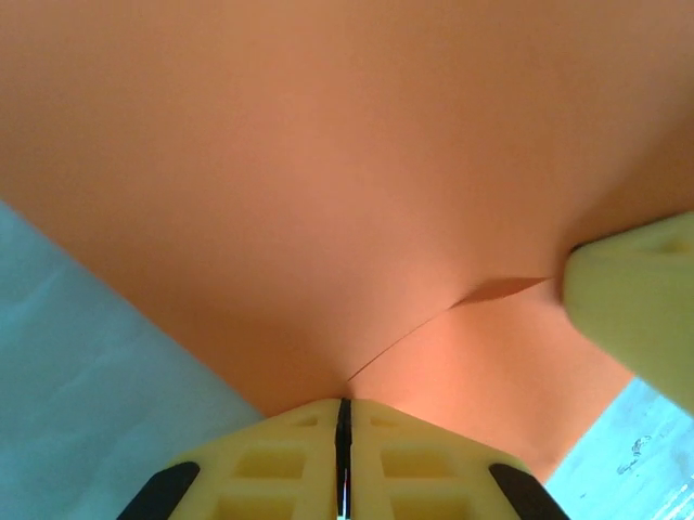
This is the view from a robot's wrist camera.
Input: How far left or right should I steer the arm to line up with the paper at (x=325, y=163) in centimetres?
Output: left 0.3
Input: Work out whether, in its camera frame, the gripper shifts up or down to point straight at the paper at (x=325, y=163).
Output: up
